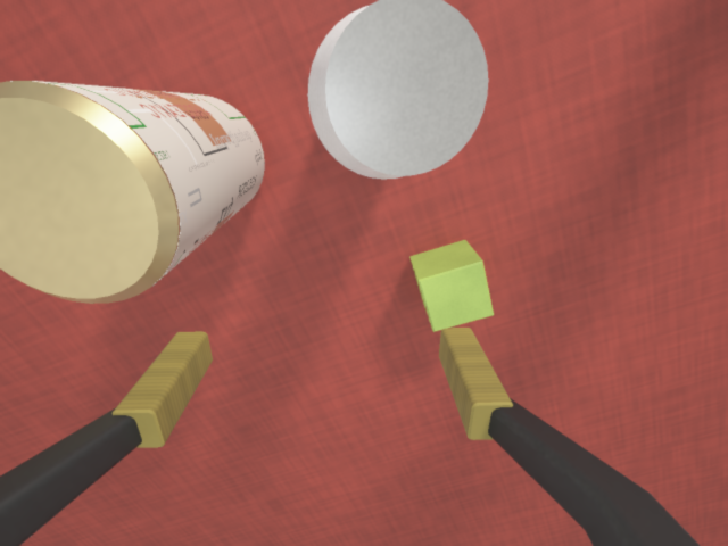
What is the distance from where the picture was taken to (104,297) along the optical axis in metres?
0.12

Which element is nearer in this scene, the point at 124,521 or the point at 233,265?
the point at 233,265

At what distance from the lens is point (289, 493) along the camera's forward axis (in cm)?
34.1

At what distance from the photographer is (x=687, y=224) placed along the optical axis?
238 mm

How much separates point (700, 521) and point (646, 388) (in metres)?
0.21

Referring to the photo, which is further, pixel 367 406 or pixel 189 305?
pixel 367 406

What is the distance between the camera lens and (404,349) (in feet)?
0.90

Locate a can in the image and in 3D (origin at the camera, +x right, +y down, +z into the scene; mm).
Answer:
(115, 183), at (-69, -25, 101)

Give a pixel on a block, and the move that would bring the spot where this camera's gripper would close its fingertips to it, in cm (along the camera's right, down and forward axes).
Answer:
(453, 284), offset (6.5, -1.7, 8.8)

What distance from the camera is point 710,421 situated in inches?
12.33

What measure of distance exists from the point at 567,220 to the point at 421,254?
9.7cm

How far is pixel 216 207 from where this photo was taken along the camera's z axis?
0.466 feet

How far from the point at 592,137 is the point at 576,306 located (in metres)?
0.12

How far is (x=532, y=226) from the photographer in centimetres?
23.7

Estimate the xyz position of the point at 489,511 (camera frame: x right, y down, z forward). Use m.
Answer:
(0.125, 0.236, 0.359)

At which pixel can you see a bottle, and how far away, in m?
(398, 88), 0.066 m

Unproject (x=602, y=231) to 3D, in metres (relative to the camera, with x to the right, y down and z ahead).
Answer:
(0.157, -0.027, 0.239)

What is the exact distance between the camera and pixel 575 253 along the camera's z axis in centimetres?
24.5

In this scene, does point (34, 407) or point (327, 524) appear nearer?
point (34, 407)

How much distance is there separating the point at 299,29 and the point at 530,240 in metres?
0.19
